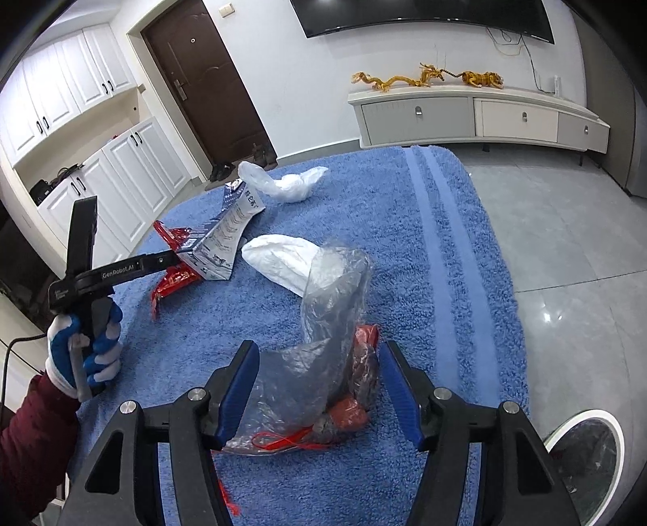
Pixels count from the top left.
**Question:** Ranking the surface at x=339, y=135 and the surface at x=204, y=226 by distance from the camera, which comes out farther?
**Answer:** the surface at x=339, y=135

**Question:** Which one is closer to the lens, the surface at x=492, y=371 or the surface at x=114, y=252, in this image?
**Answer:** the surface at x=492, y=371

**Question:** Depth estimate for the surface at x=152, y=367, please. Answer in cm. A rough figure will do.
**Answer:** about 21 cm

